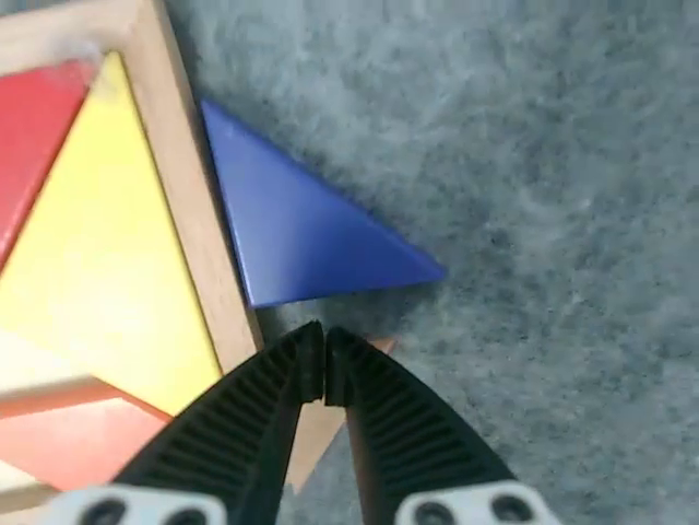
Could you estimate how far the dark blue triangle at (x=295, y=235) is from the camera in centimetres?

approx. 11.4 cm

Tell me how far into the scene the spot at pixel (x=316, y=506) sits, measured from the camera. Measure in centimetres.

approx. 14.2 cm

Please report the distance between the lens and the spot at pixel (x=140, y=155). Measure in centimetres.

approx. 10.9 cm

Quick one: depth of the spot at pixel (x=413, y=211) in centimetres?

approx. 12.1 cm

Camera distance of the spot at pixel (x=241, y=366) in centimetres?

approx. 10.6 cm

